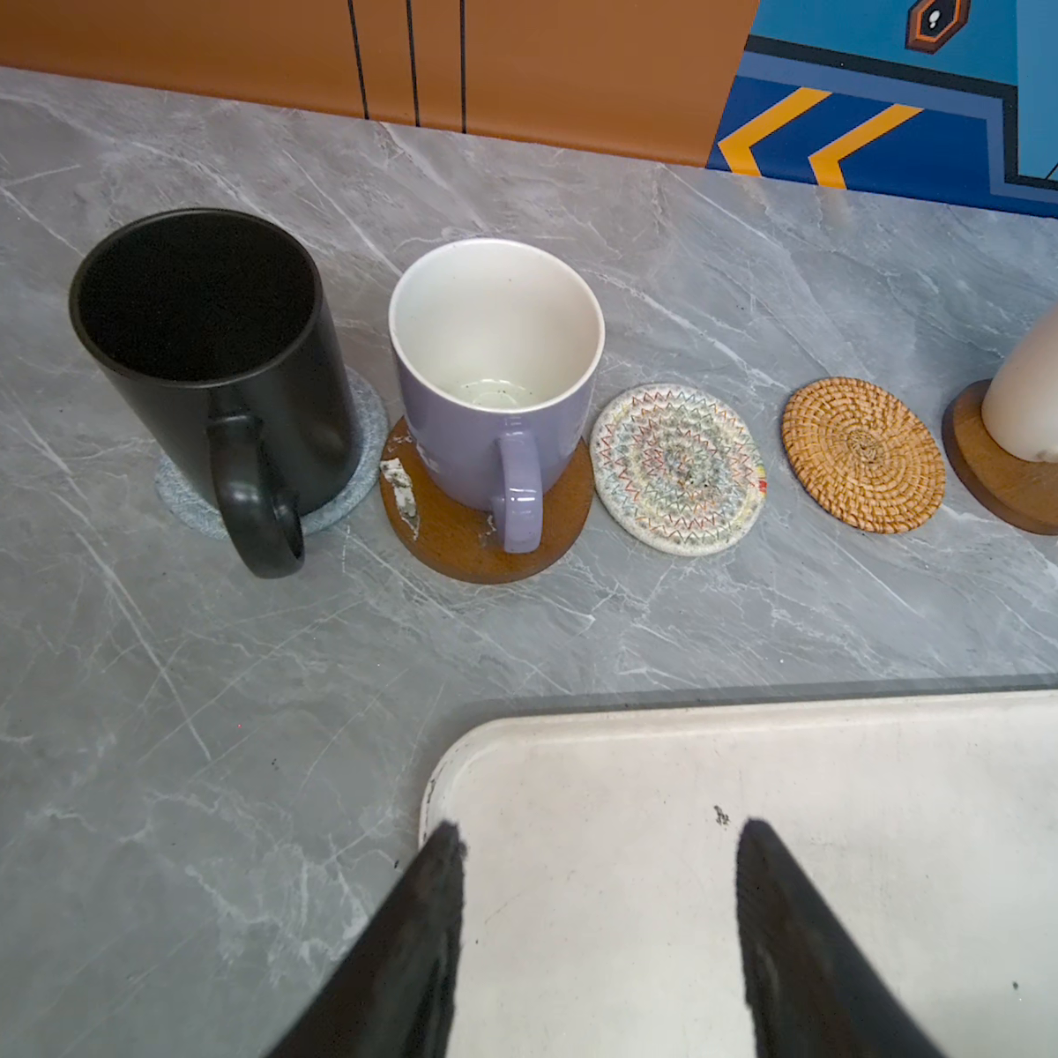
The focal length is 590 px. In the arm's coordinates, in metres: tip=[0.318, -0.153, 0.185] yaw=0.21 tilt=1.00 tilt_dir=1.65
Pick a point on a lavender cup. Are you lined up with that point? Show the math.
Lavender cup: pixel (497, 328)
Where the gripper would land if it went straight down: (511, 873)
Gap right in the picture: about -0.027 m
Gap up in the picture: about 0.219 m
Picture right, in the arm's axes = (cos(yaw), sin(yaw)) = (cos(0.21), sin(0.21)) = (0.978, 0.208)
Picture up, in the arm's axes = (-sin(yaw), cos(yaw)) = (-0.208, 0.978)
Move = gap right * picture right + gap up * picture up = -0.027 * (0.978, 0.208) + 0.219 * (-0.208, 0.978) = (-0.072, 0.209) m
Target = tip + move = (0.318, -0.153) + (-0.072, 0.209) = (0.246, 0.056) m
Length of the move = sqrt((-0.072)^2 + 0.209^2) = 0.221 m
Lined up (within 0.02 m)? 0.221 >= 0.02, so no
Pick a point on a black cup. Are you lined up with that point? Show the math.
Black cup: pixel (204, 328)
Where the gripper would land if it went straight down: (511, 873)
Gap right in the picture: about -0.154 m
Gap up in the picture: about 0.199 m
Picture right, in the arm's axes = (cos(yaw), sin(yaw)) = (cos(0.21), sin(0.21)) = (0.978, 0.208)
Picture up, in the arm's axes = (-sin(yaw), cos(yaw)) = (-0.208, 0.978)
Move = gap right * picture right + gap up * picture up = -0.154 * (0.978, 0.208) + 0.199 * (-0.208, 0.978) = (-0.192, 0.163) m
Target = tip + move = (0.318, -0.153) + (-0.192, 0.163) = (0.126, 0.010) m
Length of the move = sqrt((-0.192)^2 + 0.163^2) = 0.252 m
Lined up (within 0.02 m)? 0.252 >= 0.02, so no
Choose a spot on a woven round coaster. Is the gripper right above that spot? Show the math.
Woven round coaster: pixel (862, 450)
Where the gripper would land if it went straight down: (511, 873)
Gap right in the picture: about 0.202 m
Gap up in the picture: about 0.216 m
Picture right, in the arm's axes = (cos(yaw), sin(yaw)) = (cos(0.21), sin(0.21)) = (0.978, 0.208)
Picture up, in the arm's axes = (-sin(yaw), cos(yaw)) = (-0.208, 0.978)
Move = gap right * picture right + gap up * picture up = 0.202 * (0.978, 0.208) + 0.216 * (-0.208, 0.978) = (0.153, 0.253) m
Target = tip + move = (0.318, -0.153) + (0.153, 0.253) = (0.471, 0.100) m
Length of the move = sqrt(0.153^2 + 0.253^2) = 0.296 m
Lined up (within 0.02 m)? 0.296 >= 0.02, so no
